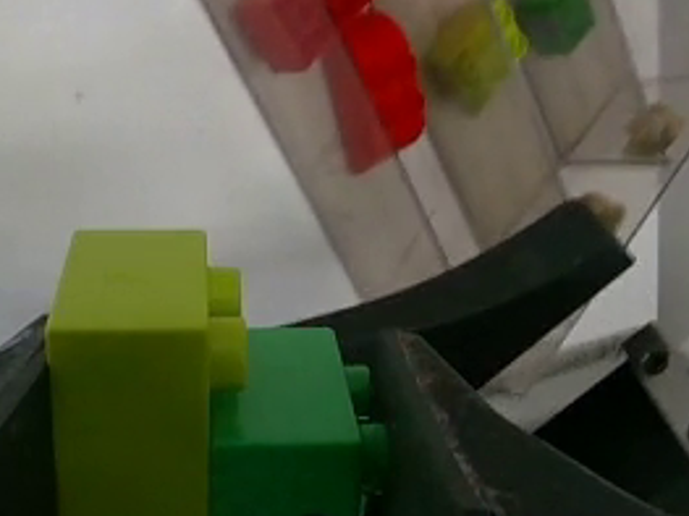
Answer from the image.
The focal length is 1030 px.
quick check: the longer yellow-green brick or pixel (37,61) closer to cam? Use a full sentence. In the depth comparison of the longer yellow-green brick and pixel (37,61), the closer one is the longer yellow-green brick.
Estimate the distance that separates pixel (677,87) and the green brick at (292,501). Use a full sentence. The estimated distance from the green brick at (292,501) to pixel (677,87) is 49.1 cm.
